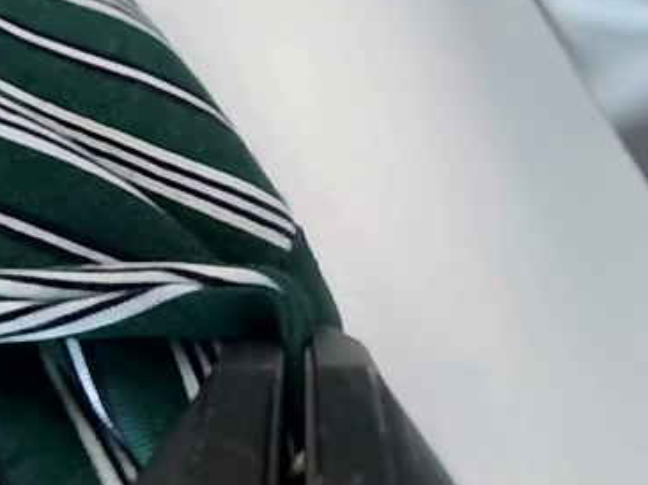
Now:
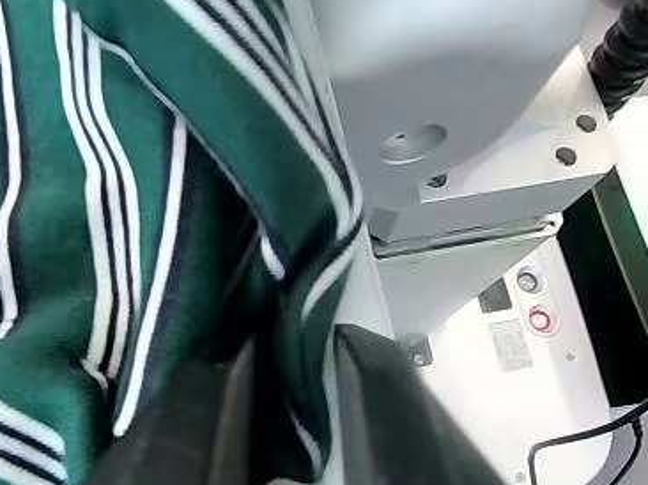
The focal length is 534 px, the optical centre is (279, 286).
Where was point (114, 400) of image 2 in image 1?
moved
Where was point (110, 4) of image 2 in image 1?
moved
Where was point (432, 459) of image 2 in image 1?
on the gripper
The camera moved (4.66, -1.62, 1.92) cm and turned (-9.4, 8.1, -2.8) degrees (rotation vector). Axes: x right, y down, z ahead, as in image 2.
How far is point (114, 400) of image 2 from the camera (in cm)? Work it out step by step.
In image 1: it moved, so can't triangulate
Estimated depth ≈ 9.0 cm
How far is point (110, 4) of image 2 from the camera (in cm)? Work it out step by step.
In image 1: it moved, so can't triangulate
Estimated depth ≈ 8.3 cm
